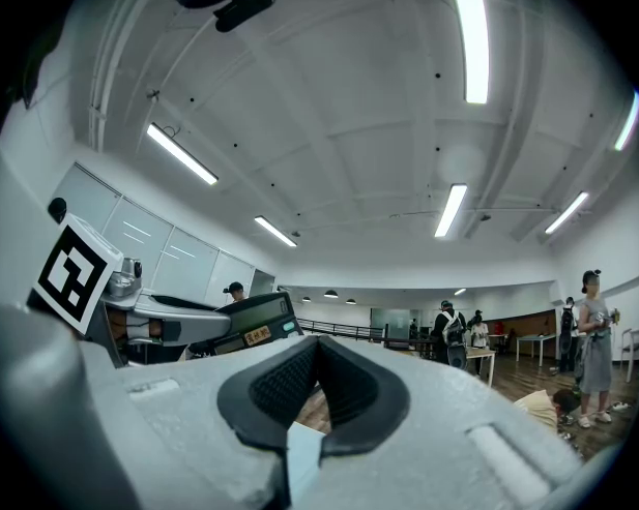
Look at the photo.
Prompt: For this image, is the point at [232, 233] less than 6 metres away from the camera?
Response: Yes

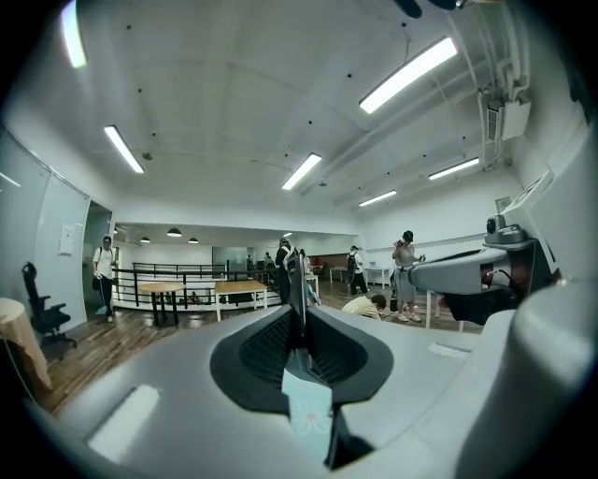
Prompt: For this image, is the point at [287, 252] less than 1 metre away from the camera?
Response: No

